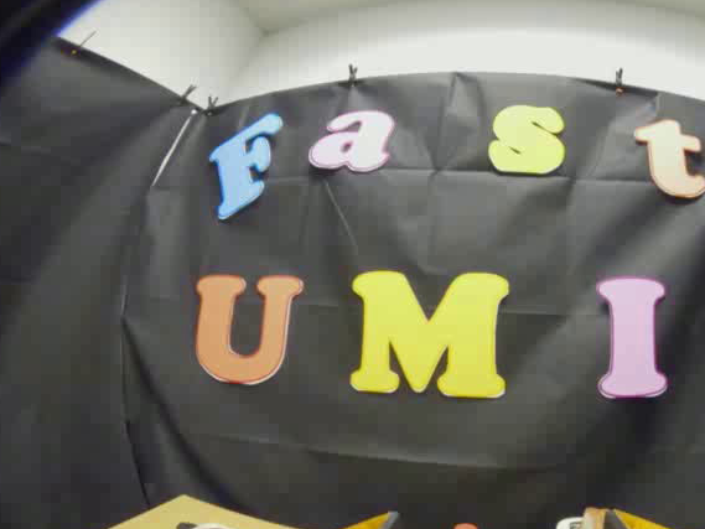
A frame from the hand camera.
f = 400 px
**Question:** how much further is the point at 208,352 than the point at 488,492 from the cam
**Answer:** 0.338 m.

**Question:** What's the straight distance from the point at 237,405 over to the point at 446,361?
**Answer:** It comes to 0.566 m.

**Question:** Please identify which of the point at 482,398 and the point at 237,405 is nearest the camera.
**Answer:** The point at 482,398 sits closer.

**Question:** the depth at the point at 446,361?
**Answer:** It's 0.826 m away.

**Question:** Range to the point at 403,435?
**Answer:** I'd say 0.801 m.

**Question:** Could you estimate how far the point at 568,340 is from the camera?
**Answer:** Close to 0.743 m.

